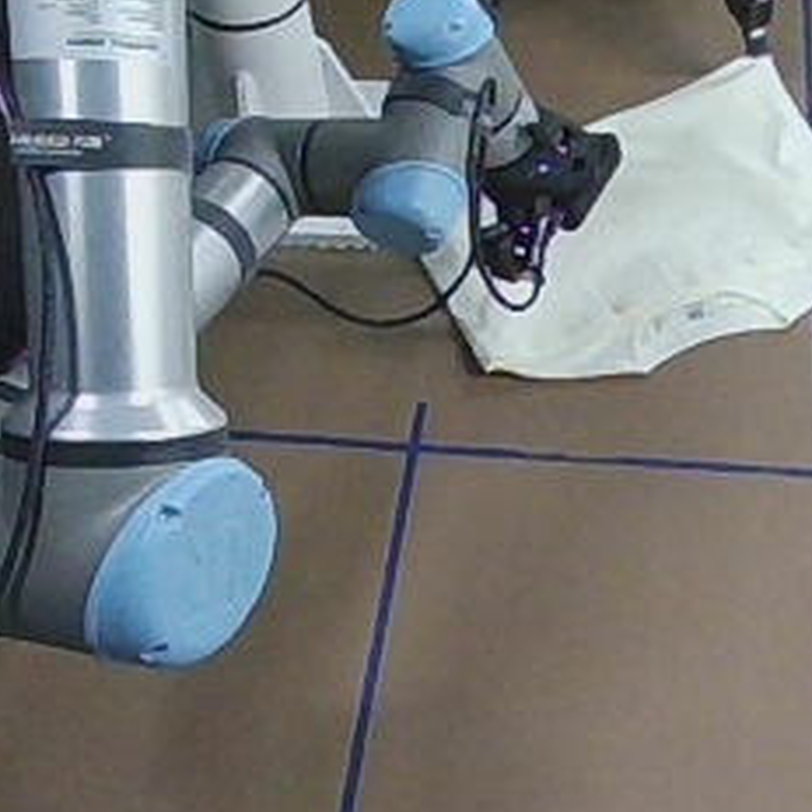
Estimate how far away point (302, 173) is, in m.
0.96
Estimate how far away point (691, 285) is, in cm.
137.0
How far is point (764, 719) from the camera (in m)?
1.09
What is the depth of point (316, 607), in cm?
115.0
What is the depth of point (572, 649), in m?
1.13
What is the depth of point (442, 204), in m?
0.94
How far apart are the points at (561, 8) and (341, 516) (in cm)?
81.1
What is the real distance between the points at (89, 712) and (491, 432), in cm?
44.3
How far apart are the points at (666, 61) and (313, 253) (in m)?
0.52
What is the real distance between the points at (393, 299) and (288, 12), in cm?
29.8
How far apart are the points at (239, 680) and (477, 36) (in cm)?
56.2
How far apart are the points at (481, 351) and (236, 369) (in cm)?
24.7
